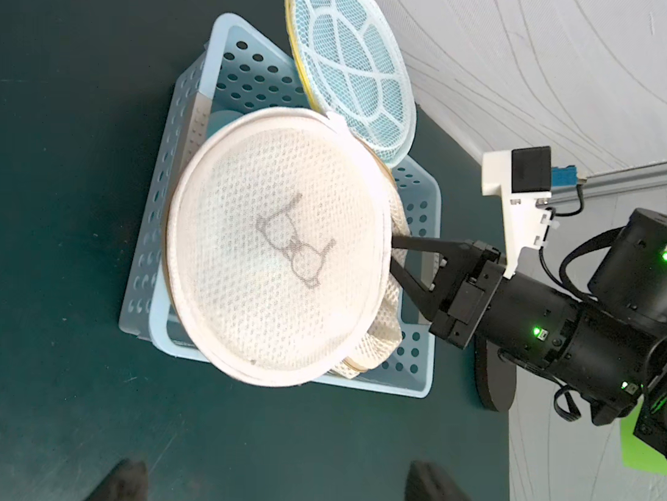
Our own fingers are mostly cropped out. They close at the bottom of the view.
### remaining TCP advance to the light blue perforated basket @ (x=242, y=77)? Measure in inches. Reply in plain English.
Close to 11.0 inches.

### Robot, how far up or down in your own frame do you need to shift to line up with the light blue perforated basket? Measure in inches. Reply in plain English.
Moving 2.3 inches up aligns it.

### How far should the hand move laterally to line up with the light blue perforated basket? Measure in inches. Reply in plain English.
1.1 inches left, approximately.

